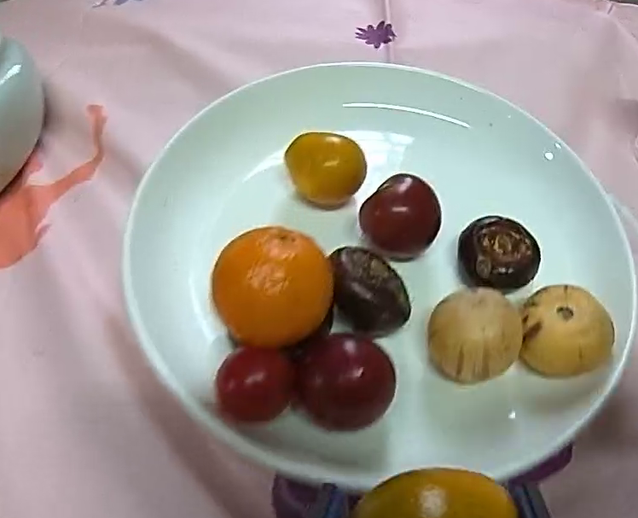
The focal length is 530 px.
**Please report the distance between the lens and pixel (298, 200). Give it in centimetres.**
Depth: 28.5cm.

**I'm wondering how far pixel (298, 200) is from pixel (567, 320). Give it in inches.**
That's roughly 6.0in.

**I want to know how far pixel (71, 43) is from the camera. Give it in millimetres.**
Roughly 362mm.

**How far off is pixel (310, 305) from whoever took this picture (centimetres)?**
19.3cm or so.

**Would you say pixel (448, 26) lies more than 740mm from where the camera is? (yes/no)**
no

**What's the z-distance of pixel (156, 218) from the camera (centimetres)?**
Pixel (156, 218) sits about 25.3cm away.

